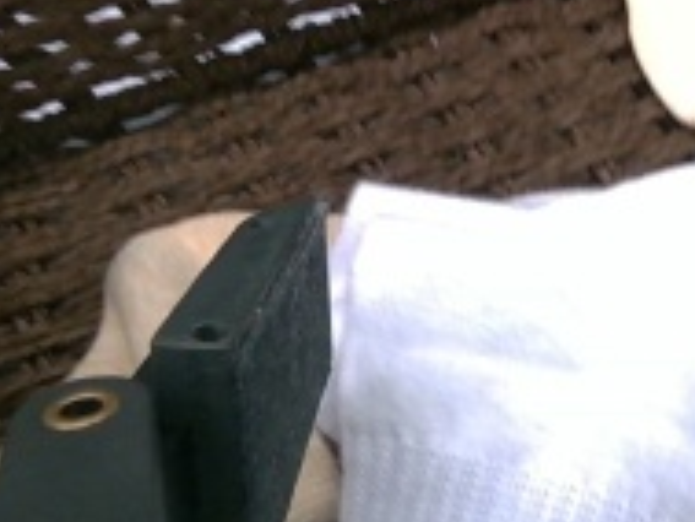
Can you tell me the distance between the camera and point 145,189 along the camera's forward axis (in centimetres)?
19.7

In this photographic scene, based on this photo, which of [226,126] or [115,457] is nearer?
[115,457]

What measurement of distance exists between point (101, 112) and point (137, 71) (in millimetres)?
14

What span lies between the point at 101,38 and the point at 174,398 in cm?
13.6

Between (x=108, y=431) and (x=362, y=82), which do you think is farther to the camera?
(x=362, y=82)

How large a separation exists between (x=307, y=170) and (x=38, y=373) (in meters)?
0.07

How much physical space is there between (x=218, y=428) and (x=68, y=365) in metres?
0.12

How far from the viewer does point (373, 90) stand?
0.661 ft

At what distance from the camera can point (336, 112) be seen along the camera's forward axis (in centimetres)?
20.0

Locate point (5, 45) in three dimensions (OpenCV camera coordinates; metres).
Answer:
(-0.073, -0.047, 0.181)

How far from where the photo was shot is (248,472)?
0.246 ft

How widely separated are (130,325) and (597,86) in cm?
12.2

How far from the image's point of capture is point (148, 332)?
0.15m

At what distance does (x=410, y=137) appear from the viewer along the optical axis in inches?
7.63

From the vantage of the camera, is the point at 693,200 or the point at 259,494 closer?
the point at 259,494

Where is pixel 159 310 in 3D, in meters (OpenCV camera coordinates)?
(-0.035, 0.009, 0.160)

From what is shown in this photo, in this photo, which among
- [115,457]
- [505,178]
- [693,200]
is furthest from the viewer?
[505,178]

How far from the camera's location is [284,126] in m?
0.20

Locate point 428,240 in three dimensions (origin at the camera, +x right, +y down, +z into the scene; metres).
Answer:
(0.012, -0.003, 0.119)

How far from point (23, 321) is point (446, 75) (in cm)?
11.4

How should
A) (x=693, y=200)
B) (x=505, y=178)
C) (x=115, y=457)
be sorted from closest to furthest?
(x=115, y=457) → (x=693, y=200) → (x=505, y=178)

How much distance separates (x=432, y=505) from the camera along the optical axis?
11.3 centimetres

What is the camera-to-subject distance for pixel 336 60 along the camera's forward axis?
0.682ft
